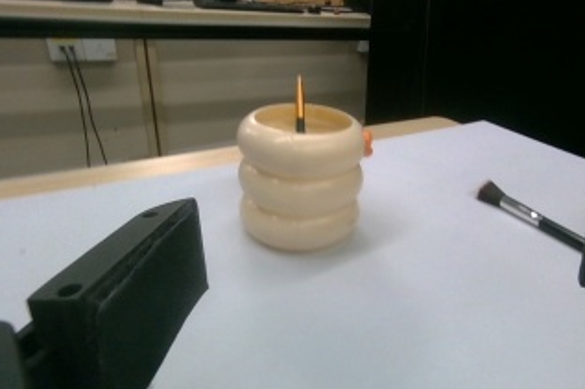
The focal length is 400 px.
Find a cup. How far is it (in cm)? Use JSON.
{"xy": [299, 168], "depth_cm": 28.6}
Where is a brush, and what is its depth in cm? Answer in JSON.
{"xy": [491, 196], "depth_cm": 42.7}
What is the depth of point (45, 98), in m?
1.186
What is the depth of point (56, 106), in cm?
120.9
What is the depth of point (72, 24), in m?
0.875
